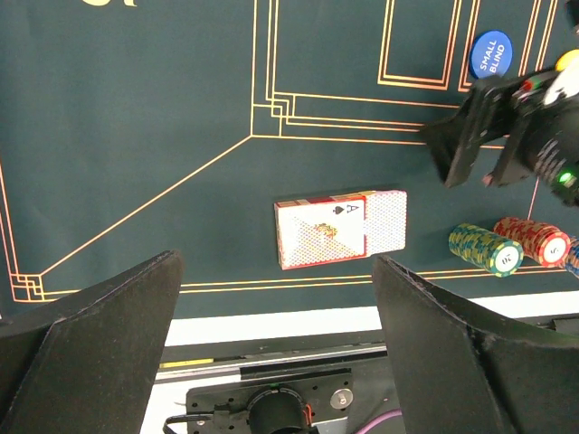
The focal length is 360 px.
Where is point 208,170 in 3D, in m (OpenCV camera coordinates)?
(-0.074, -0.047, 0.334)

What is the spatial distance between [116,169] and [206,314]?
17.0 cm

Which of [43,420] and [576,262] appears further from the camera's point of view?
[576,262]

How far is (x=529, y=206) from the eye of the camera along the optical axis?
0.43 m

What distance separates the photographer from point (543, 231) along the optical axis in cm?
37.3

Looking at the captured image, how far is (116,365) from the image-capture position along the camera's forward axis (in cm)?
9.6

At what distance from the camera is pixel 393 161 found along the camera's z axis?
0.37 metres

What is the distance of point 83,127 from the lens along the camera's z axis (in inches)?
11.83

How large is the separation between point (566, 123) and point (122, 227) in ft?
1.20

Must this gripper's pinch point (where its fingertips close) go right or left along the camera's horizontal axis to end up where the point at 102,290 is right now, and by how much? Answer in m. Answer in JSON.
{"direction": "left", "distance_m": 0.047}

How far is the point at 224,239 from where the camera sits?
1.170 feet

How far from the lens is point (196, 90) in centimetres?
31.2

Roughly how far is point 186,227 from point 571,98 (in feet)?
1.07

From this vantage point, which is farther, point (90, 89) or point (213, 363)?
point (213, 363)

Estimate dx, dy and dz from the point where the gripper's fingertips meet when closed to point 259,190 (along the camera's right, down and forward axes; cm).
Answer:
(-2.3, -4.7, 20.1)

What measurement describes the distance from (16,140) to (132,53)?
0.394 ft

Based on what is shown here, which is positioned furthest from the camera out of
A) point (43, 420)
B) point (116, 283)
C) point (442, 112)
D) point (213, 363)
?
point (213, 363)

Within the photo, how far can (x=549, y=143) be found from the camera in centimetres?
24.9

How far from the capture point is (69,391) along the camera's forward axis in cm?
7.6

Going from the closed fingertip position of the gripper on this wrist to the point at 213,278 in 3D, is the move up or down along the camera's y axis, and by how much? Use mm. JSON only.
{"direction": "down", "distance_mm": 41}

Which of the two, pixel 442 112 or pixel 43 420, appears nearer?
pixel 43 420

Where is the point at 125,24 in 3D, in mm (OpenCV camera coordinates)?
(-132, -160, 286)

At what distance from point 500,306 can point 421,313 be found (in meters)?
0.46

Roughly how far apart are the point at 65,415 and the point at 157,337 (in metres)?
0.05

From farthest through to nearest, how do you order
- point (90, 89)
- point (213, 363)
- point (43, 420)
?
point (213, 363), point (90, 89), point (43, 420)

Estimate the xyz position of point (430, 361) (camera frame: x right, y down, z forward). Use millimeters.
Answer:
(36, 36, 90)

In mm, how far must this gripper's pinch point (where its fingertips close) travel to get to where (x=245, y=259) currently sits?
223
